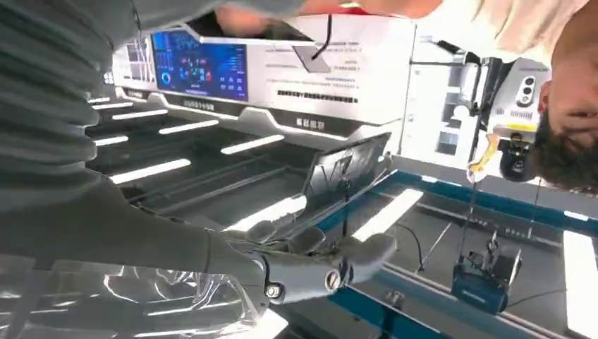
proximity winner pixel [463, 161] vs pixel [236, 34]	Pixel [236, 34]
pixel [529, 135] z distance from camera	1.4 metres
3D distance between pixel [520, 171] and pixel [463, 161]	4.1 metres
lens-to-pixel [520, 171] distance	1.6 metres
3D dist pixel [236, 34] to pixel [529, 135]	1.4 metres
